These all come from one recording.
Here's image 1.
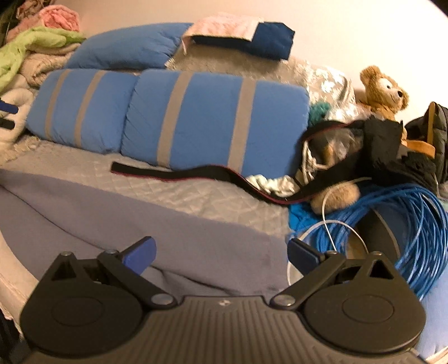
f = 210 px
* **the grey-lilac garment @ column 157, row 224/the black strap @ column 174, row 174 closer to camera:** grey-lilac garment
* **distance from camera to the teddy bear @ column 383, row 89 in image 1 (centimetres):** 55.9
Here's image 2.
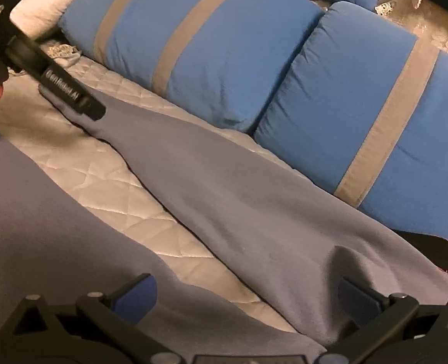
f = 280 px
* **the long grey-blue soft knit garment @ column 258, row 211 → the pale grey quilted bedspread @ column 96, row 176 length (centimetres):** 17.9
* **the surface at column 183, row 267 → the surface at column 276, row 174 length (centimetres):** 18.5
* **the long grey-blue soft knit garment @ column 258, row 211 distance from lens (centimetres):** 32.0
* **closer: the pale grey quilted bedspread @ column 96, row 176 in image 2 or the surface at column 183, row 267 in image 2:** surface at column 183, row 267 in image 2
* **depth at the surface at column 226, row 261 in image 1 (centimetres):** 29.8
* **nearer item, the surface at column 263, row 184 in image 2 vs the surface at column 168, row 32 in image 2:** surface at column 263, row 184 in image 2
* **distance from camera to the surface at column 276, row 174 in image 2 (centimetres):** 34.9
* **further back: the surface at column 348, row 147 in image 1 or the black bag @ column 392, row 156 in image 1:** surface at column 348, row 147 in image 1
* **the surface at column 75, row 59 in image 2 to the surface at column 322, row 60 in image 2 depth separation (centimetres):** 15.3
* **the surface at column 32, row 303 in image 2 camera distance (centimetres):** 7.1
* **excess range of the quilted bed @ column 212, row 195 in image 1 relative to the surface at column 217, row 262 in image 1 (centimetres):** 21.1
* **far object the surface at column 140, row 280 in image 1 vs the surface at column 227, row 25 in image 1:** surface at column 227, row 25 in image 1
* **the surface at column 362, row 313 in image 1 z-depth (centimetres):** 4.1
